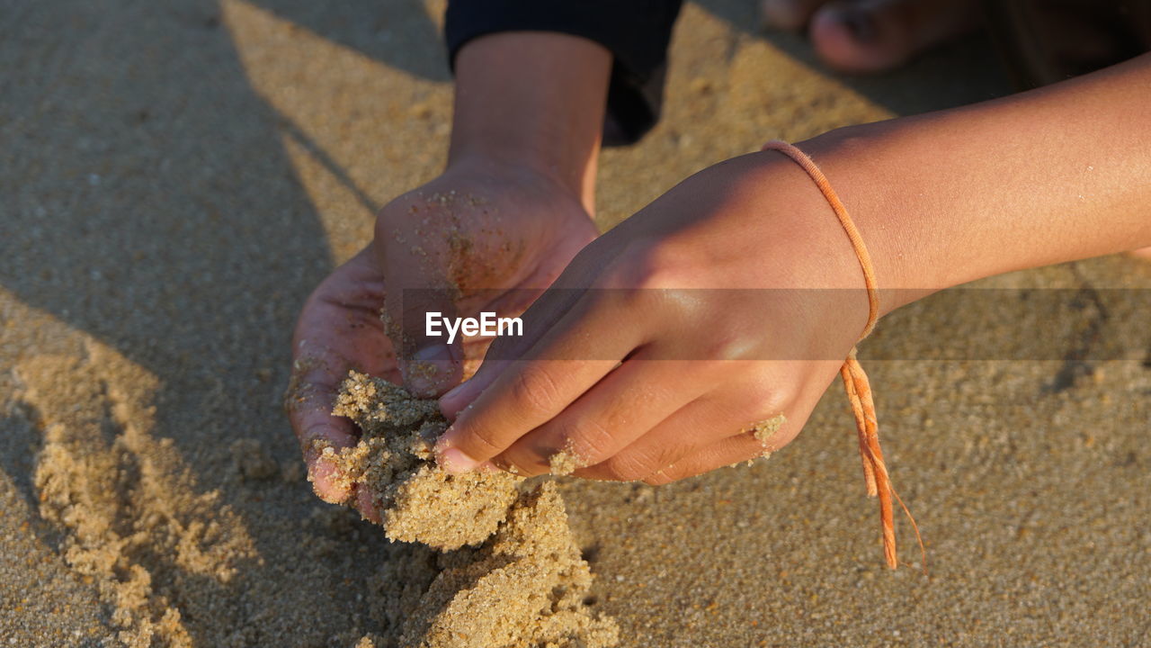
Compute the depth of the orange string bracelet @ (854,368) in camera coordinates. 38.6cm
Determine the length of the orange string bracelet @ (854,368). 13.5cm
